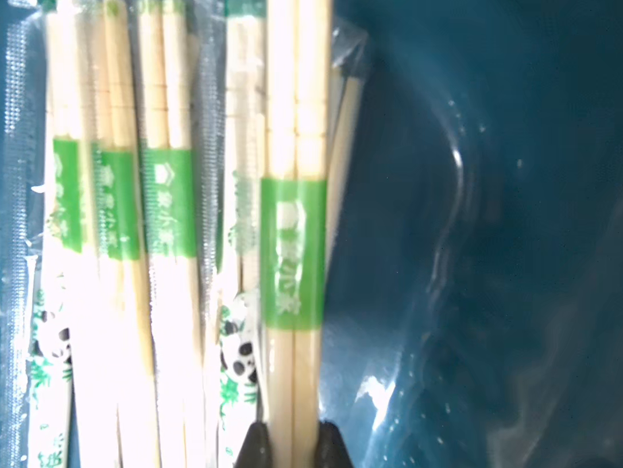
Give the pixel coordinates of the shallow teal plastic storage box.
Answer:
(587,169)

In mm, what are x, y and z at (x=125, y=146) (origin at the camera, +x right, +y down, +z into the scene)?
(-46, -20, 92)

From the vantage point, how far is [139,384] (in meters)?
0.107

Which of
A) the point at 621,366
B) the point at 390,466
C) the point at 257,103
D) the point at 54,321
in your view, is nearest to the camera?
the point at 621,366

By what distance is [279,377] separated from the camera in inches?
3.14

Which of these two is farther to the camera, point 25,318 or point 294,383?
point 25,318

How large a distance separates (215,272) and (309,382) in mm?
40

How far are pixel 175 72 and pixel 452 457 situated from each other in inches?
4.45

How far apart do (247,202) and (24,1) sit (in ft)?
0.233

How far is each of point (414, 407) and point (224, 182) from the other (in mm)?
86

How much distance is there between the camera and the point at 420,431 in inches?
4.67

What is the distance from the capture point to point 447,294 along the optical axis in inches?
4.63

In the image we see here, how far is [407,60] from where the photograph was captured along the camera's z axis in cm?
10.1

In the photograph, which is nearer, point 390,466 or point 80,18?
point 80,18

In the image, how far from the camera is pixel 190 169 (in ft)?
0.311

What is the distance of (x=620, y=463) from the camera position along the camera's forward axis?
66 millimetres

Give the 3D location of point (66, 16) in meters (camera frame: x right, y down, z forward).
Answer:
(-0.056, -0.047, 0.084)

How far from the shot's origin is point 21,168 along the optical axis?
0.330ft
